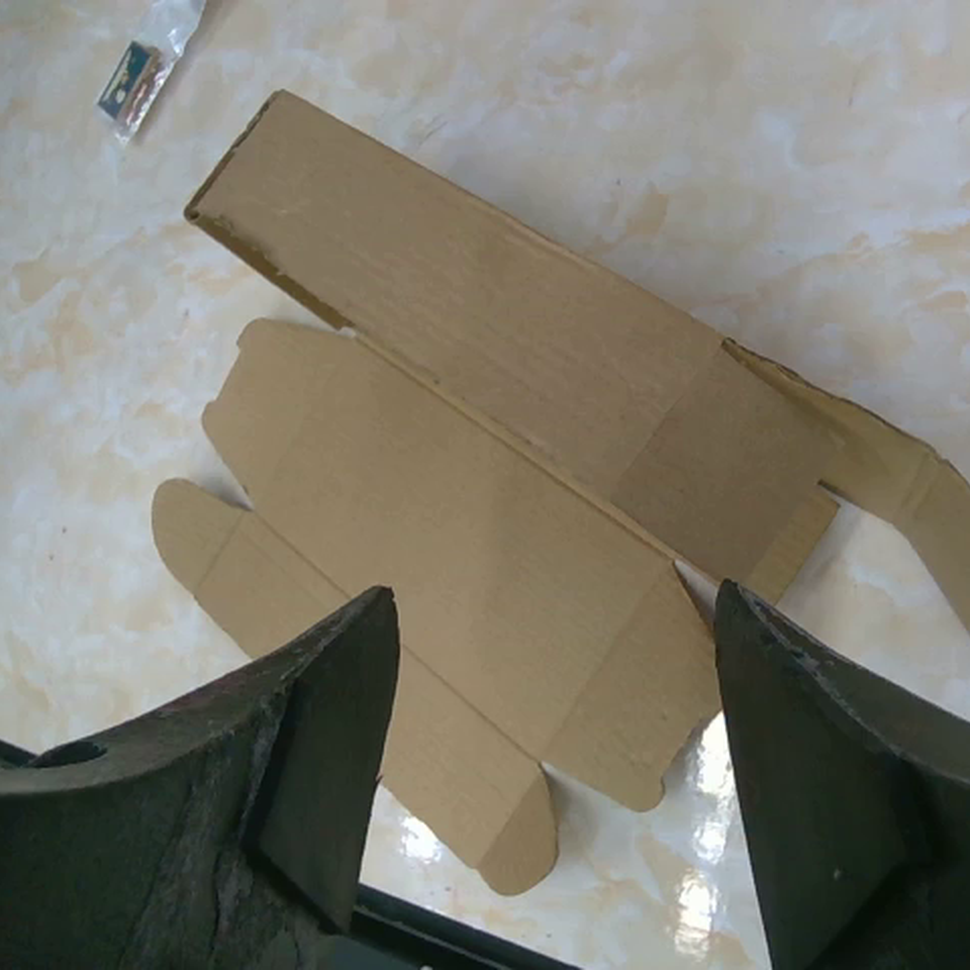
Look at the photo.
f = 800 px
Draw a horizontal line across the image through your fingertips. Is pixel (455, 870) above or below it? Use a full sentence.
In the image, pixel (455, 870) is below the fingertips.
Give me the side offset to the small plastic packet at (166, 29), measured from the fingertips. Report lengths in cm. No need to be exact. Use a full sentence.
The lateral offset of the small plastic packet at (166, 29) from the gripper fingertips is 21cm to the left.
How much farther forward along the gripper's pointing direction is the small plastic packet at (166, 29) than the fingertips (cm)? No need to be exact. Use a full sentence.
Only counting the approach direction, the small plastic packet at (166, 29) is forward of the fingertip plane by 36cm.
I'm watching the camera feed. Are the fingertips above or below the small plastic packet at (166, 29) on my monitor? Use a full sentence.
The fingertips appear below the small plastic packet at (166, 29) in the shot.
